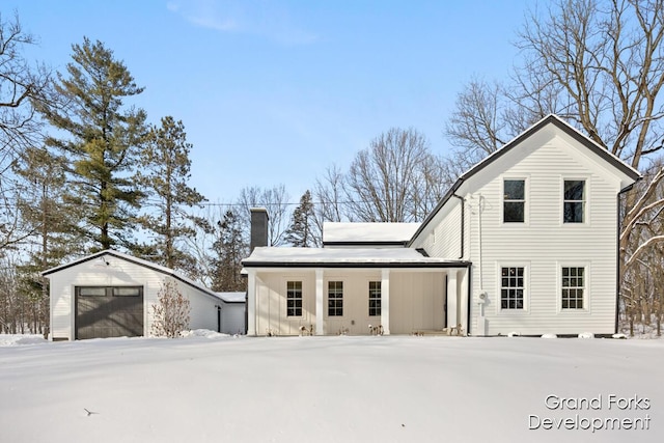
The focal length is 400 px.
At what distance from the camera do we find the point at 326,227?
22.2m

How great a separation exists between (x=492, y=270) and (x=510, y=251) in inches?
32.0

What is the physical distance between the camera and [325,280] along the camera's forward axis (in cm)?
1476

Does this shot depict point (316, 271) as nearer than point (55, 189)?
Yes

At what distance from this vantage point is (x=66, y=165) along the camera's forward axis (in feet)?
69.6

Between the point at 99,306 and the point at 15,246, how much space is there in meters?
5.27

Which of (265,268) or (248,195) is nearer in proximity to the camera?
(265,268)

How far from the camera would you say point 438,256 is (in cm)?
1513

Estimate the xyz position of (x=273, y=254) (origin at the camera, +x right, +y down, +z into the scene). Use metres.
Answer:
(-2.08, 1.18, 14.16)

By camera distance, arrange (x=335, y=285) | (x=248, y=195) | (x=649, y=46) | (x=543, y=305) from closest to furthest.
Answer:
(x=543, y=305) → (x=335, y=285) → (x=649, y=46) → (x=248, y=195)

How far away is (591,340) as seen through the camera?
9180mm

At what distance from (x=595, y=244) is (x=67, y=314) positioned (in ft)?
60.1

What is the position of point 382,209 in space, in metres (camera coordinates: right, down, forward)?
(3.95, -0.98, 31.31)

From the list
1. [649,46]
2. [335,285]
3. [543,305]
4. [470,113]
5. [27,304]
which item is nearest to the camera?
[543,305]

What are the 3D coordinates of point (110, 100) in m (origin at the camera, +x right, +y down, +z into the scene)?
(-12.52, -6.86, 22.56)

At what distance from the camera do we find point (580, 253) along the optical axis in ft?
40.2

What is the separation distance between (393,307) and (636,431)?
10932 mm

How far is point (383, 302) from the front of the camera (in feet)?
41.7

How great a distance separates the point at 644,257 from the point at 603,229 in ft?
53.2

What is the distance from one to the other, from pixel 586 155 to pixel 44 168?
18.2m

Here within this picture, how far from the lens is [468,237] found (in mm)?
12375

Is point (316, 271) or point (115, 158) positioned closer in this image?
point (316, 271)

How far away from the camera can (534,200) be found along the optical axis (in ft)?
40.5
